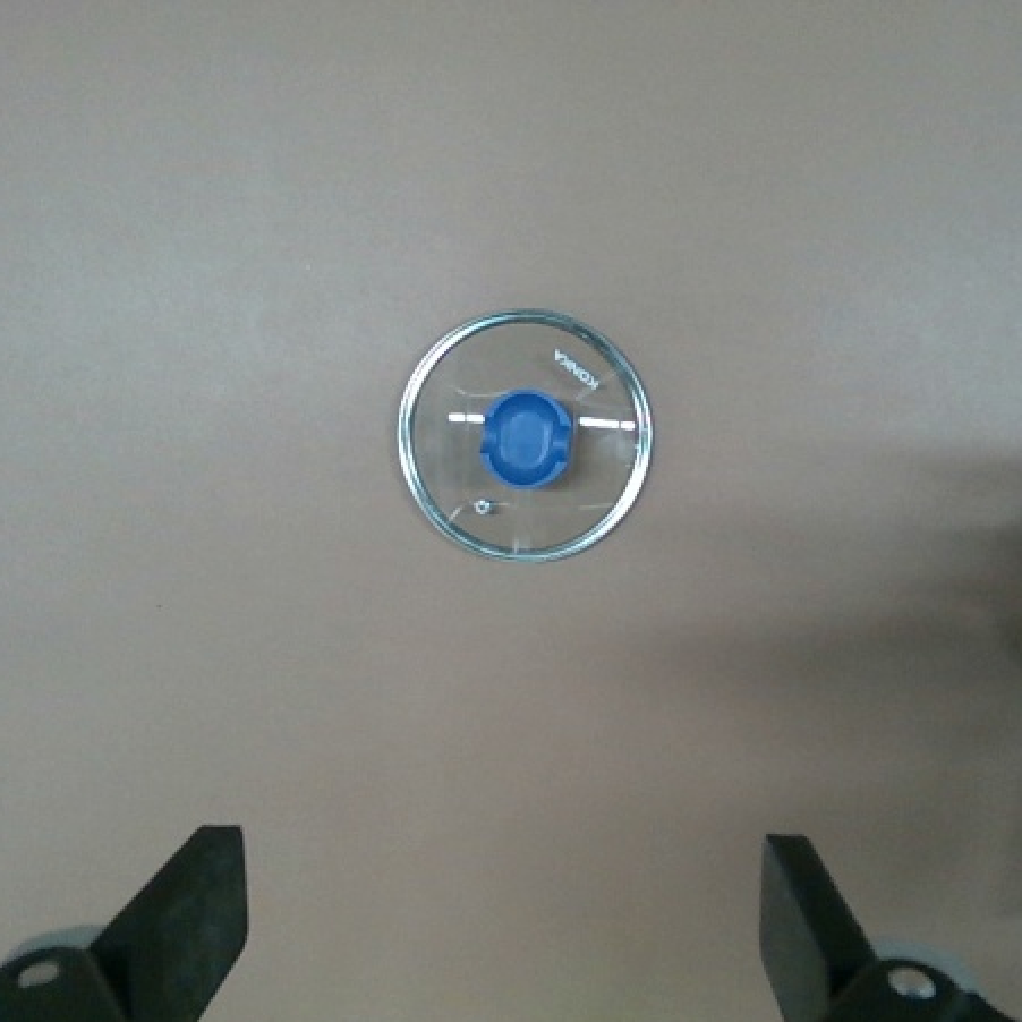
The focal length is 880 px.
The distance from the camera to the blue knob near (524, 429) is 54.3 cm.
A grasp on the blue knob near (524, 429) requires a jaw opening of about 5.5 cm.
